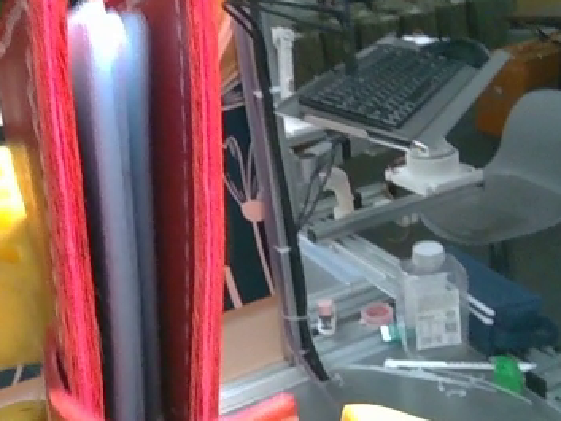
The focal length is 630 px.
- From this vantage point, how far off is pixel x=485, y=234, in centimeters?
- 151.6 centimeters.
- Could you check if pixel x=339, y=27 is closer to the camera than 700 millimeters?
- Yes.
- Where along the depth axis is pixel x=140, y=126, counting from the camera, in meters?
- 0.072 meters.
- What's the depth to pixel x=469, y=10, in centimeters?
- 400.1 centimeters.
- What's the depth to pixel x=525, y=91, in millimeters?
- 3718 millimeters.
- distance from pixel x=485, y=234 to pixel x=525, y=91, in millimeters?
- 2481 millimeters.
